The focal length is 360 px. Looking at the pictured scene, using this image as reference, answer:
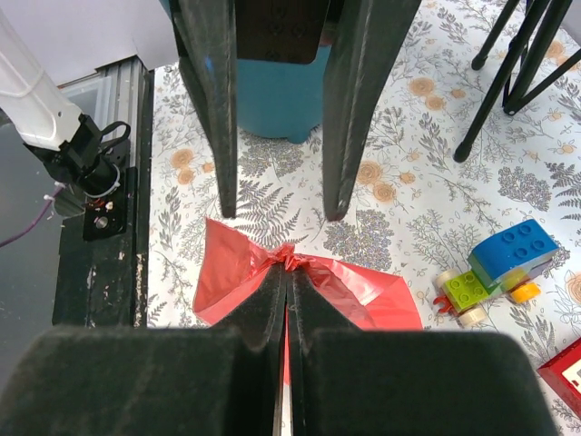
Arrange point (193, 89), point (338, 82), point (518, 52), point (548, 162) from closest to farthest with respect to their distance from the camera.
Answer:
point (338, 82) → point (193, 89) → point (518, 52) → point (548, 162)

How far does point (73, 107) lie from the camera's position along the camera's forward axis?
0.46 meters

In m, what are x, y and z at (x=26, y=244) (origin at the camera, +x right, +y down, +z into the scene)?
(-0.429, 0.037, 0.572)

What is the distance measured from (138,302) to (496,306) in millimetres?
452

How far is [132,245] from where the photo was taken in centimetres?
53.6

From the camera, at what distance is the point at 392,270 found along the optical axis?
0.44 metres

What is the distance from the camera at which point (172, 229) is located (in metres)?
0.53

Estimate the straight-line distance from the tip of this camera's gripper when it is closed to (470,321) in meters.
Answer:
0.31

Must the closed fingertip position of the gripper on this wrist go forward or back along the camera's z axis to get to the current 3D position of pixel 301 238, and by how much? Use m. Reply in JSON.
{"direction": "forward", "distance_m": 0.332}

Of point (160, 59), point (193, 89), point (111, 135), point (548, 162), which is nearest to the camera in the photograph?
point (193, 89)

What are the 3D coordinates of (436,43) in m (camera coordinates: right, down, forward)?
(0.247, -0.304, 0.601)

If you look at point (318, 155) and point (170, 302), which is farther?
point (318, 155)

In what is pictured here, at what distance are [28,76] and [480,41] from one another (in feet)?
2.13

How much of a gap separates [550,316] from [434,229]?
0.501 ft

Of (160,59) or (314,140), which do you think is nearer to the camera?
(314,140)

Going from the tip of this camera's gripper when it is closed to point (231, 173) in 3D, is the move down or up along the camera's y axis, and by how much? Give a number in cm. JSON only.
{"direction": "up", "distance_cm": 3.5}

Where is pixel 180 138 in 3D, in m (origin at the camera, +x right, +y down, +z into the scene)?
(-0.191, -0.144, 0.613)

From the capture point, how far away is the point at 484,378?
31 mm

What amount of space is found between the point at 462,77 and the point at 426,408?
634 millimetres

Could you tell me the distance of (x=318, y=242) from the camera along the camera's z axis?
1.556 feet

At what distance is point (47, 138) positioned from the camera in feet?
1.45

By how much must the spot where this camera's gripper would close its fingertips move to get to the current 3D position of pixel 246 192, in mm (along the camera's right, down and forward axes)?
(-65, -64, 385)

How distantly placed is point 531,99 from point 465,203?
0.17 meters

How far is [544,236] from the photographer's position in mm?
299

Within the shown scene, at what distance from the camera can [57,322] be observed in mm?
495

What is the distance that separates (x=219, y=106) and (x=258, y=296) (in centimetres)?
5.9

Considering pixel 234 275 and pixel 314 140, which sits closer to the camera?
pixel 234 275
